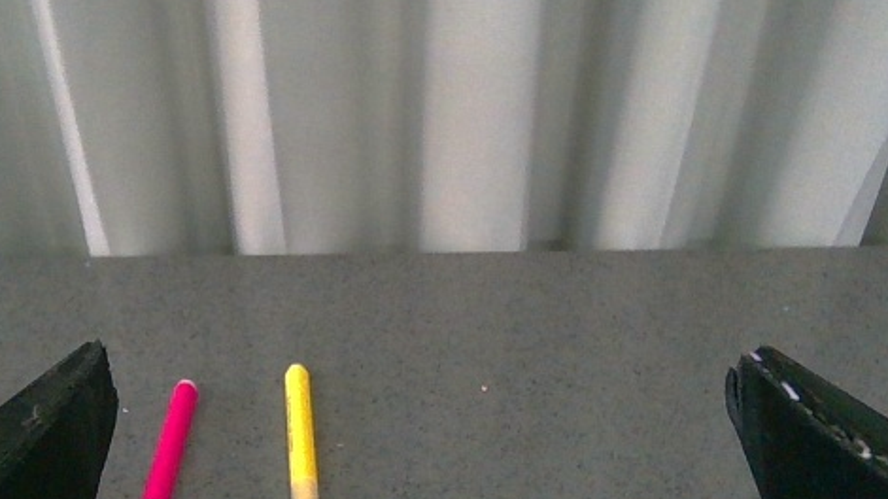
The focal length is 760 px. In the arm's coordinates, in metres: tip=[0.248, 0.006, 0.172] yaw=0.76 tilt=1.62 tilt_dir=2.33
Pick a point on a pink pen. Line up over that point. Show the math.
Pink pen: at (157, 488)
Going straight down, the gripper lands: below the image
Gap right in the image: about -0.127 m
Gap up in the image: about 0.225 m
Image right, in the arm's axes = (cos(yaw), sin(yaw)) = (cos(0.76), sin(0.76)) = (0.725, 0.689)
Image up, in the arm's axes = (-sin(yaw), cos(yaw)) = (-0.689, 0.725)
Move = gap right * image right + gap up * image up = -0.127 * (0.725, 0.689) + 0.225 * (-0.689, 0.725) = (-0.247, 0.076) m
Target = tip + move = (0.248, 0.006) + (-0.247, 0.076) = (0.001, 0.082) m
Distance to move = sqrt((-0.247)^2 + 0.076^2) = 0.258 m
Already lined up (within 0.02 m)? 0.258 >= 0.02, so no
